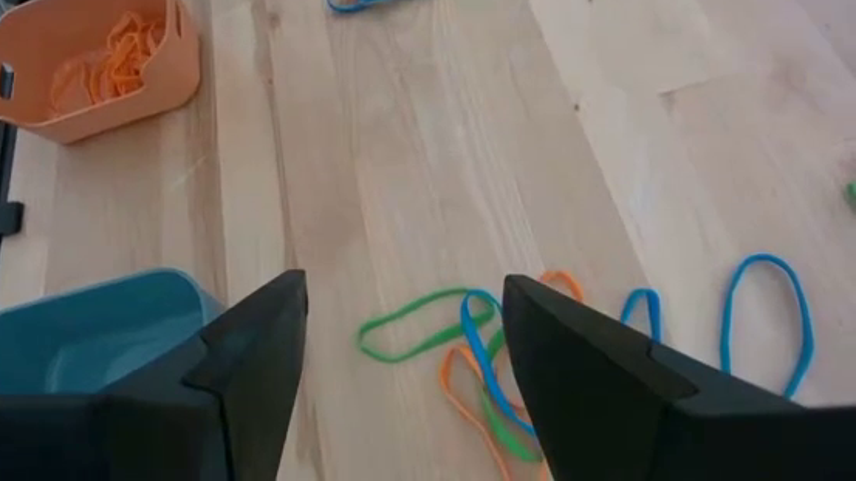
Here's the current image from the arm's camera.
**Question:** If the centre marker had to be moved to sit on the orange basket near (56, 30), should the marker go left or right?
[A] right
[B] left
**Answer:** [B]

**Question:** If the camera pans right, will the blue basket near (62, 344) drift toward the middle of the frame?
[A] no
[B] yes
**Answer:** [A]

